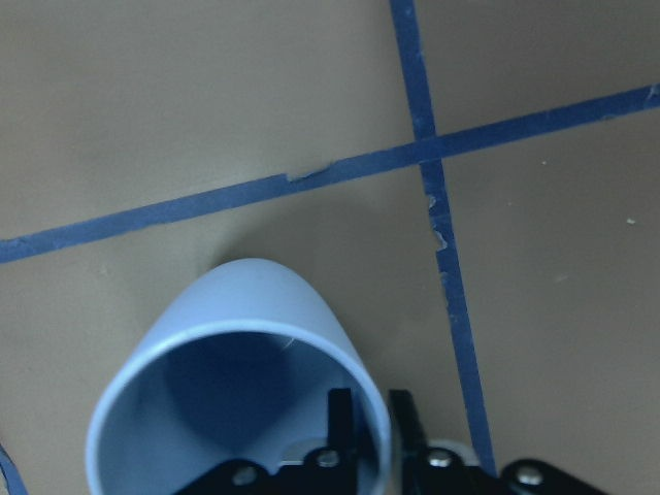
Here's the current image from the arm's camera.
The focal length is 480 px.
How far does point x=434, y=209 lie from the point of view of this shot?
0.219 metres
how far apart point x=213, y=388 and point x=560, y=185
0.179 metres
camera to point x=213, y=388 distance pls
0.206 metres
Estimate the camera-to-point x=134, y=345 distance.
0.230 metres
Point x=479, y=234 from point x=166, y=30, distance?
0.162 metres
